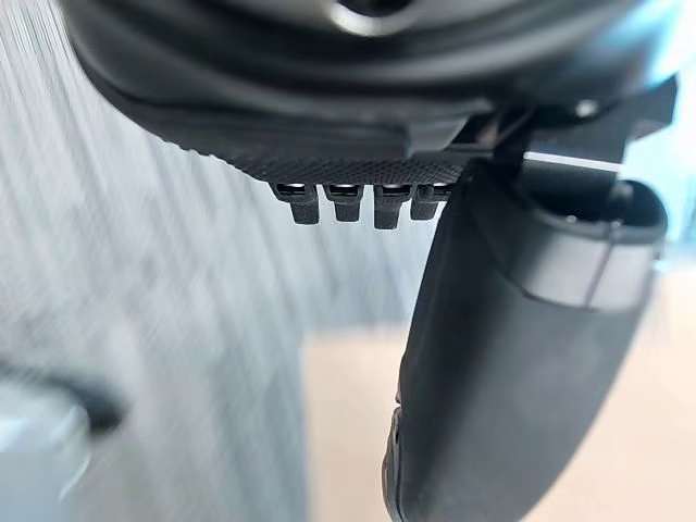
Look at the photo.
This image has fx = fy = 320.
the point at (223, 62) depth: 4.2 cm
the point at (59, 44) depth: 51.7 cm
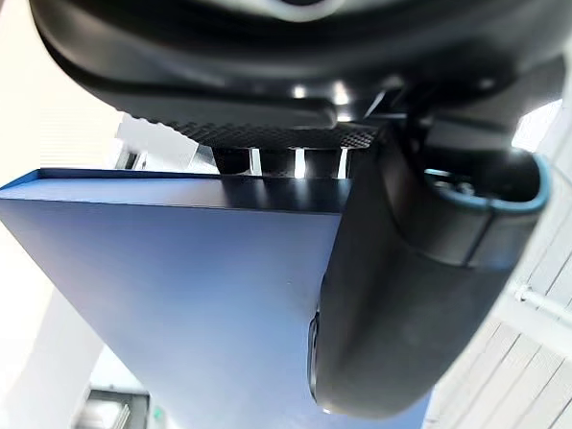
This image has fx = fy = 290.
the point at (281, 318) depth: 12.0 cm
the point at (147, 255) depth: 12.2 cm
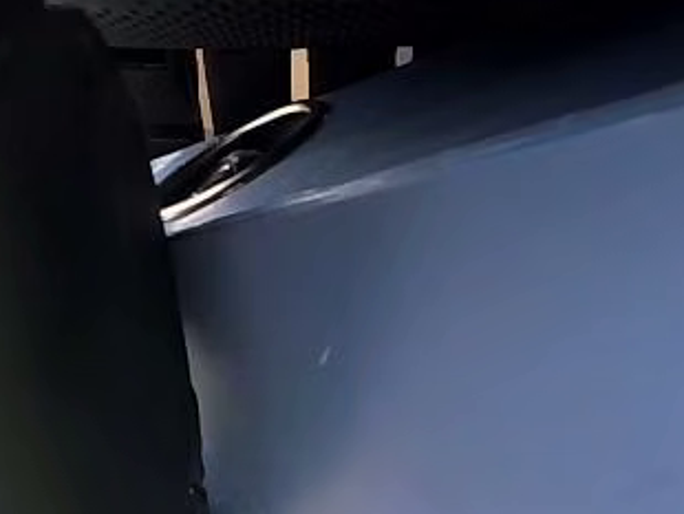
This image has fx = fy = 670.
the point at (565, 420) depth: 7.2 cm
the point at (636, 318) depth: 6.3 cm
